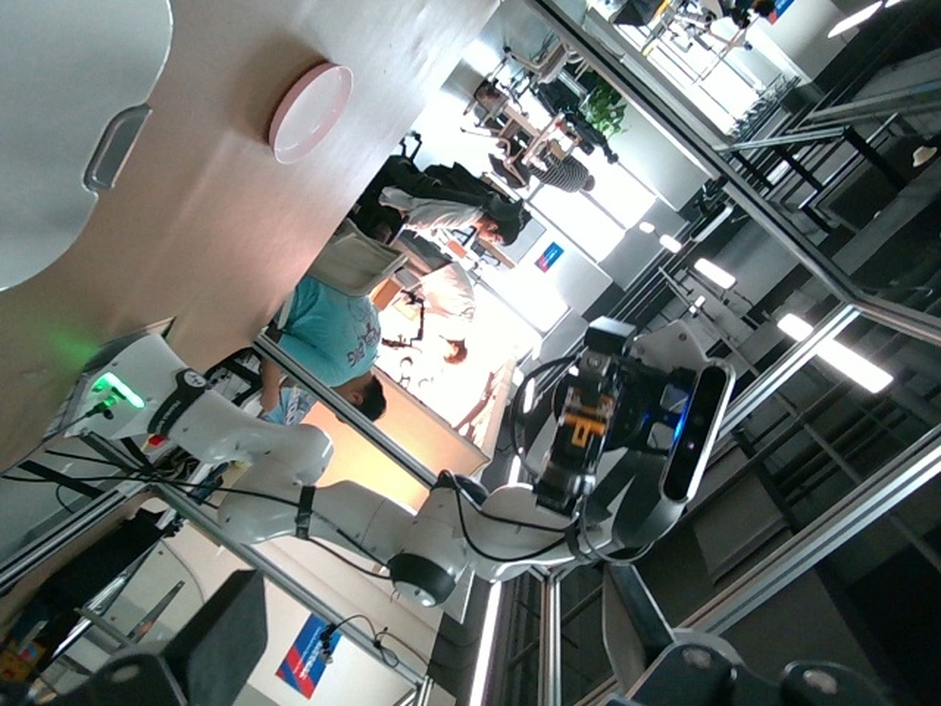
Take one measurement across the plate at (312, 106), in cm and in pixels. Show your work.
Physical size ≈ 17.5 cm
Opposite edges: (275, 153), (344, 67)
Size in the image = sqrt((344 - 275)^2 + (153 - 67)^2) = 110 px
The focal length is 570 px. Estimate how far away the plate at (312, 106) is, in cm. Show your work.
Distance = focal length * physical size / size in the image = 570 * 17.5 / 110 = 90.7 cm
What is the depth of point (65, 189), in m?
0.358
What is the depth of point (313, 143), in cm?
100.7
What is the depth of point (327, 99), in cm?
93.5
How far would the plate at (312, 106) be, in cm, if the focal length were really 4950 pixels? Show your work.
Distance = focal length * physical size / size in the image = 4950 * 17.5 / 110 = 787.5 cm
